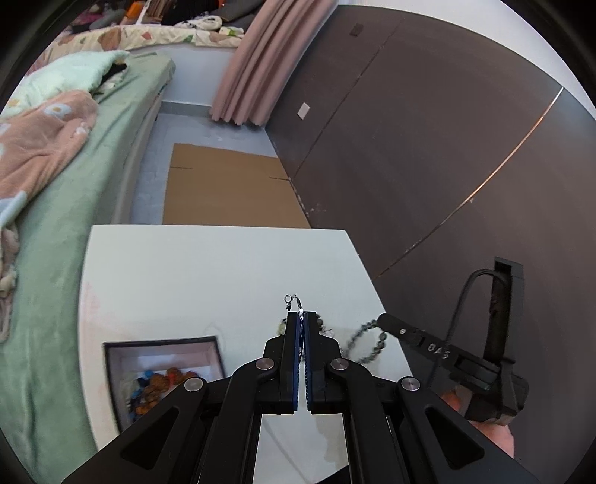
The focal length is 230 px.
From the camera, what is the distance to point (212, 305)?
0.251 metres

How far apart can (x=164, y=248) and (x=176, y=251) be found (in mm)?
16

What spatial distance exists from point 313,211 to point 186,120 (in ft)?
3.602

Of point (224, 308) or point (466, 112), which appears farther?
point (466, 112)

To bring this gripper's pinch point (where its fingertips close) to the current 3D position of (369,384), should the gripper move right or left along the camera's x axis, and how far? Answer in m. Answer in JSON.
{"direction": "right", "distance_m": 0.024}

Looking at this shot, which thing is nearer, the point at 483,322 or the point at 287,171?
the point at 483,322

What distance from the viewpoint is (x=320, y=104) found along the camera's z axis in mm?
1021

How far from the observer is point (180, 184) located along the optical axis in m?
0.908

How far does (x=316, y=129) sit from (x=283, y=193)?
1.296 feet

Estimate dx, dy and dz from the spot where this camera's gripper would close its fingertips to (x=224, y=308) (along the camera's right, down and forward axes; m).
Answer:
(-0.089, 0.024, 0.125)

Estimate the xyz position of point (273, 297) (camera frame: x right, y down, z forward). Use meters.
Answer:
(-0.034, 0.050, 0.297)

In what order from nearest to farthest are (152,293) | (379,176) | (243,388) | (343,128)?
(243,388) < (152,293) < (379,176) < (343,128)

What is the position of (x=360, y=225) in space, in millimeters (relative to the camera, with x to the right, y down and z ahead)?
(233, -129, 870)

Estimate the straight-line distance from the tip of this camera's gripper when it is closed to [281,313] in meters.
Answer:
0.165

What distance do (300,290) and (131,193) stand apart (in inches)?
26.11

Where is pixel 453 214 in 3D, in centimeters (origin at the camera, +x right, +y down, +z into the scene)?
(44.8, -12.9, 55.5)

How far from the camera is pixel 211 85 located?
1.146 meters

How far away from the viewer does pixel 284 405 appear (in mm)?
67

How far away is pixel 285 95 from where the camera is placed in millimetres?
1318

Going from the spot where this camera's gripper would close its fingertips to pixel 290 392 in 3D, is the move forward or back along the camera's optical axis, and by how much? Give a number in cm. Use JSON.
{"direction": "back", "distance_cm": 6.1}

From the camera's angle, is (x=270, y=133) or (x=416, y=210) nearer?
(x=416, y=210)

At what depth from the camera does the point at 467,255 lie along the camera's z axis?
523mm

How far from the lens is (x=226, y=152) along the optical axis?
118.6cm

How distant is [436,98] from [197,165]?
43.44 inches

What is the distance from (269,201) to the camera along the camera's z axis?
110.7 centimetres

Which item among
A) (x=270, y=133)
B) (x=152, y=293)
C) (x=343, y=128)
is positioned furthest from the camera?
(x=270, y=133)

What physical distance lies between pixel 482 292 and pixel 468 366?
523 millimetres
